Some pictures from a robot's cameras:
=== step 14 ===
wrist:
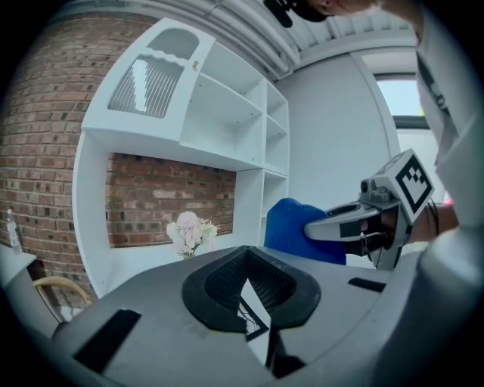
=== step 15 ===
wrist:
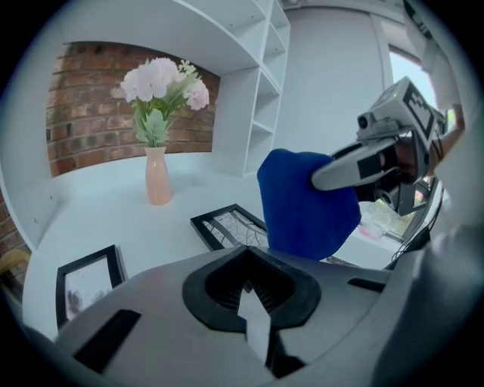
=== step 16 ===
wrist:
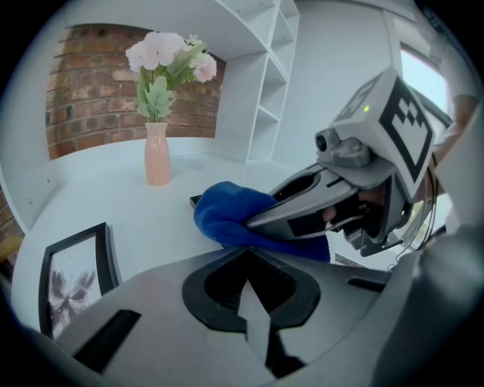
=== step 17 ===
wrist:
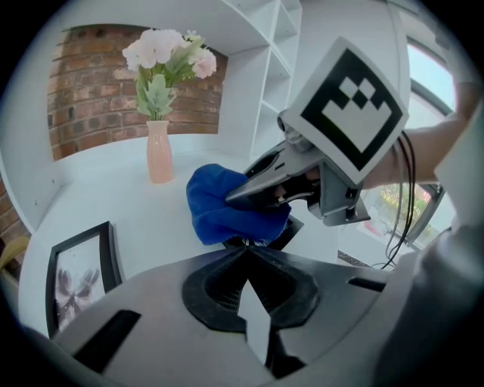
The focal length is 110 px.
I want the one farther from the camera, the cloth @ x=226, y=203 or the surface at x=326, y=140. cloth @ x=226, y=203
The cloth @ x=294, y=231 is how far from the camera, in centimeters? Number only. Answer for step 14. 15.2
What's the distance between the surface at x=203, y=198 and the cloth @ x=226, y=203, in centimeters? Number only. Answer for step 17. 3.1
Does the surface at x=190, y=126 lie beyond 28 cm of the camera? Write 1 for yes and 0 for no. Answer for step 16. 1
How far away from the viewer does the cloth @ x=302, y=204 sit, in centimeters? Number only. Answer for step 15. 11.6
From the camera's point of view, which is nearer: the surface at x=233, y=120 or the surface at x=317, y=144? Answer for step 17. surface at x=317, y=144
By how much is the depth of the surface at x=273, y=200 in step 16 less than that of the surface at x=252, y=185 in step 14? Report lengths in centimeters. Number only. 50.0
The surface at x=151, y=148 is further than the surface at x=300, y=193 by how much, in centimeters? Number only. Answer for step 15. 6.3
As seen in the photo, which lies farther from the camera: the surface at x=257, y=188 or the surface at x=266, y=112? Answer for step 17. surface at x=266, y=112
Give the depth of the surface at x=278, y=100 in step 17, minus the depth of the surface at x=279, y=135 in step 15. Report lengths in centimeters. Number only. -38.2
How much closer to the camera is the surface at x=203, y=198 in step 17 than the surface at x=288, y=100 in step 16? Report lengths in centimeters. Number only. 63.0
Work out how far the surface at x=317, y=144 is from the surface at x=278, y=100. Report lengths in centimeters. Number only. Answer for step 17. 70.2
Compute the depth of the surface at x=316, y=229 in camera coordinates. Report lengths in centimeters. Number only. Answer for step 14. 13.4
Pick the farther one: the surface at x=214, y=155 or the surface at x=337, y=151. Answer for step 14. surface at x=337, y=151
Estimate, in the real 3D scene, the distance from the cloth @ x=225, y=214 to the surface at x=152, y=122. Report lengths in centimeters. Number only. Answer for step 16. 22.4
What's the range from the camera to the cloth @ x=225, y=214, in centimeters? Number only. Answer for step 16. 11.1
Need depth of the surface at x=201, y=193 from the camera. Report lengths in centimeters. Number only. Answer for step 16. 22.1
